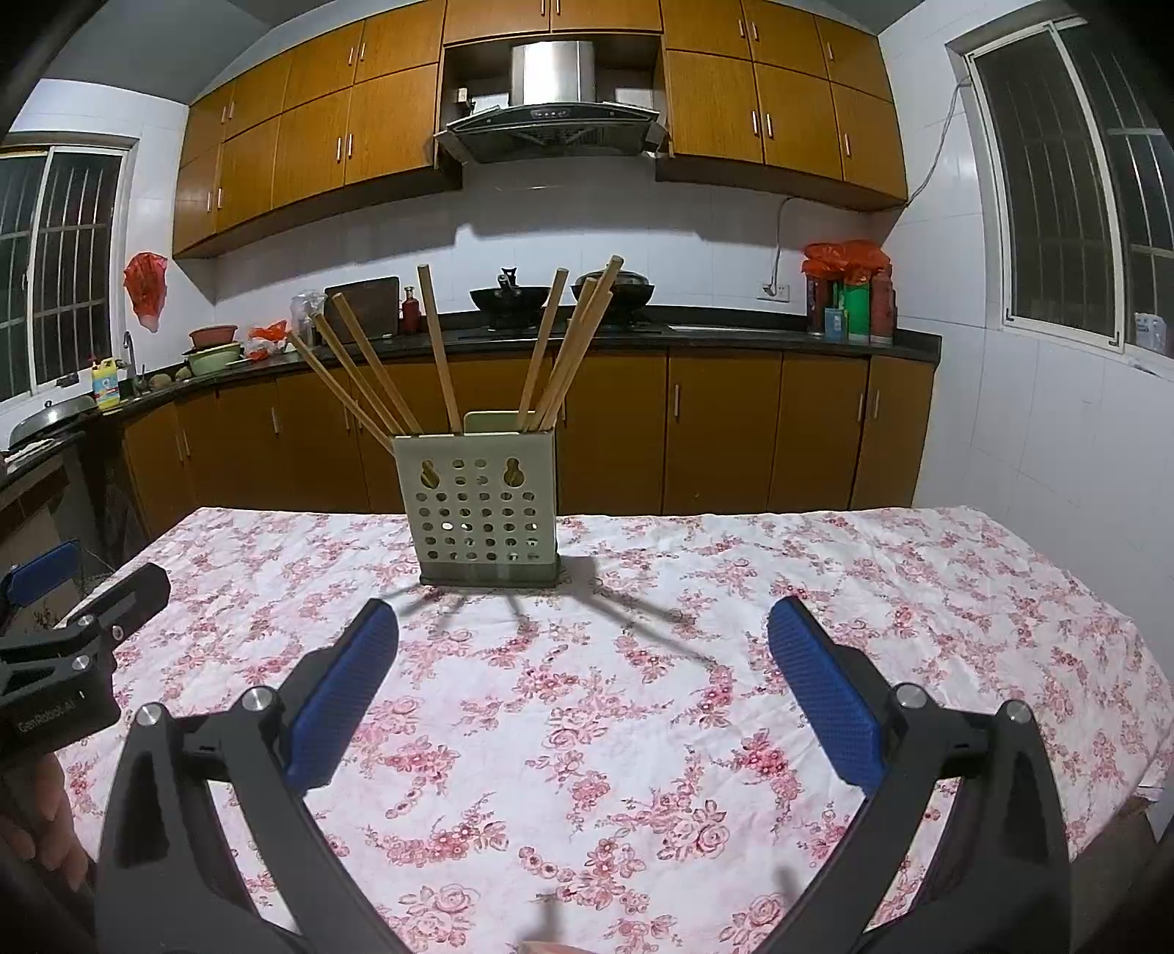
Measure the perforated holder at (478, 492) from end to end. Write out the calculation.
Physical size ≈ 15.7 cm
Edges: (472, 412), (480, 585)
Size in the image = √((480 - 472)² + (585 - 412)²) = 173 px
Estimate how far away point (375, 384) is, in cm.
149.3
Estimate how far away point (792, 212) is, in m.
1.736
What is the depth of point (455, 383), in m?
1.495
